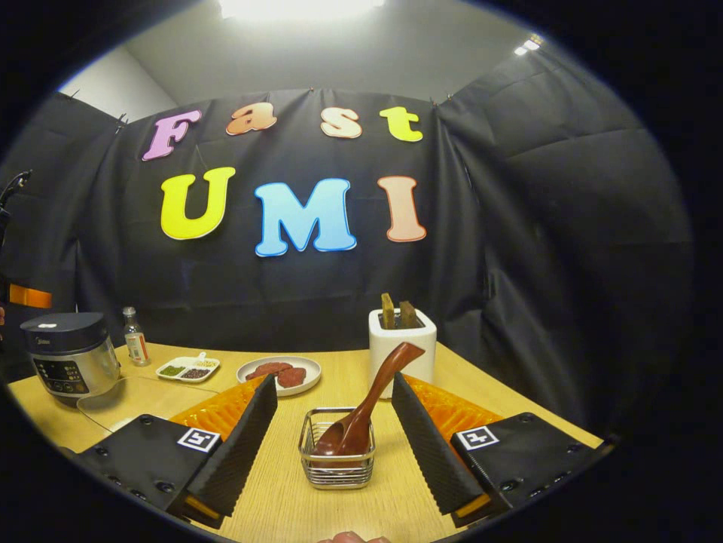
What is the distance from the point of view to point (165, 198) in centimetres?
62.6

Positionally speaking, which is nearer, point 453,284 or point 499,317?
point 499,317

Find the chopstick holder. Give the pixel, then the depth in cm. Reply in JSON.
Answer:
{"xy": [338, 458], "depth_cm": 16.9}

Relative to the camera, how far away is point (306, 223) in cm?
76.6

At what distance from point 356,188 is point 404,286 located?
1.404ft

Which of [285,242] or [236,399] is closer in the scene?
[236,399]

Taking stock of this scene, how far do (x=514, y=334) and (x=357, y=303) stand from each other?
55.5 cm

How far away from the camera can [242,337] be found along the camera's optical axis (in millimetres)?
703

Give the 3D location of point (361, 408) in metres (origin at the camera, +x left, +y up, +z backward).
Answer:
(-0.005, -0.161, -0.214)

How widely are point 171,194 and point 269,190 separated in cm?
38.8

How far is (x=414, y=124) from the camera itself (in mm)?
917

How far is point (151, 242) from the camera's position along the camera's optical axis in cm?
61.3

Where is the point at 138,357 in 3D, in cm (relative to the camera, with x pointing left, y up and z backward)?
(60.4, -27.1, -40.2)

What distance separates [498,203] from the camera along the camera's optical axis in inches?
30.02

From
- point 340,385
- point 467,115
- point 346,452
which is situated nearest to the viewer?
point 346,452

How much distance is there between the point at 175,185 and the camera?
2.094 feet

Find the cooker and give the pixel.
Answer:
(68,354)

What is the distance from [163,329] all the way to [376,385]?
838 millimetres

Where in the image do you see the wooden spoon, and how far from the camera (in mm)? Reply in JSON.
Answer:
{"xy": [355, 434], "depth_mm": 197}

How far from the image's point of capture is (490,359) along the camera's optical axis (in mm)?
737
